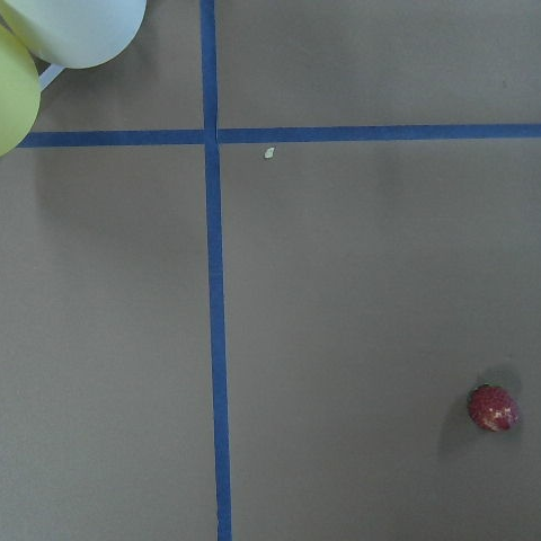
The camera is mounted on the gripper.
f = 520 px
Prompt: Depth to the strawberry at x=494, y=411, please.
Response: The depth of the strawberry at x=494, y=411 is 34 centimeters.

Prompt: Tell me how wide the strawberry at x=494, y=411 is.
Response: The real width of the strawberry at x=494, y=411 is roughly 3 centimeters.

